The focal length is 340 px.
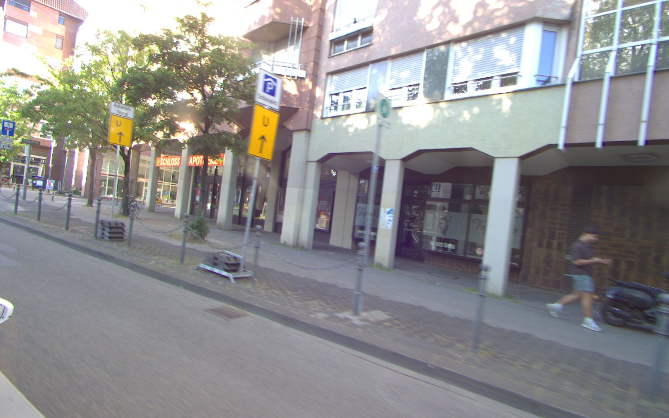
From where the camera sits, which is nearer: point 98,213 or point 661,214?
point 661,214

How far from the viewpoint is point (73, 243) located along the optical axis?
8.23 m

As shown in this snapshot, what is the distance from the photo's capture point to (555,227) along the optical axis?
9319mm

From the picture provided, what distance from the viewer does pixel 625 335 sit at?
19.2ft

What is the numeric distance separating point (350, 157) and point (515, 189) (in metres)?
5.90

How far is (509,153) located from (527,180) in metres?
2.47

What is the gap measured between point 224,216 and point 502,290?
1230 centimetres

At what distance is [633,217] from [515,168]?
3.28 metres

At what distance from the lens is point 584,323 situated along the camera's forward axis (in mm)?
6333

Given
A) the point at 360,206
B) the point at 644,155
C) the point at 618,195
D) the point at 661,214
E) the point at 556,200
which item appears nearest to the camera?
the point at 644,155

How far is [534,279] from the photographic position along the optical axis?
9595 mm

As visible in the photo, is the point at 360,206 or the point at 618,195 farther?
the point at 360,206

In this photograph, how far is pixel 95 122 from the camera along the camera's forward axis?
16.2m

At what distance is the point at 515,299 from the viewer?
772 centimetres

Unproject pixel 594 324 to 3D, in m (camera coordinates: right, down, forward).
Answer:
(4.47, 1.77, 5.95)

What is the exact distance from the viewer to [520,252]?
980 centimetres

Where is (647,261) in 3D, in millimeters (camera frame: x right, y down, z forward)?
(7258, 970, 8005)

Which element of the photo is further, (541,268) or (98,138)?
(98,138)

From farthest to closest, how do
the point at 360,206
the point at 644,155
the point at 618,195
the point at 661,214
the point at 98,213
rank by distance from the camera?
the point at 98,213 → the point at 360,206 → the point at 618,195 → the point at 661,214 → the point at 644,155

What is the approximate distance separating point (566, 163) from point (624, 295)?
388 centimetres

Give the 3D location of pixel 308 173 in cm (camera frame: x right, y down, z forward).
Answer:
(-102, -156, 1260)

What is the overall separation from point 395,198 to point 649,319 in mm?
5899

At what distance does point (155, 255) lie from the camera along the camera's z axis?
25.7ft
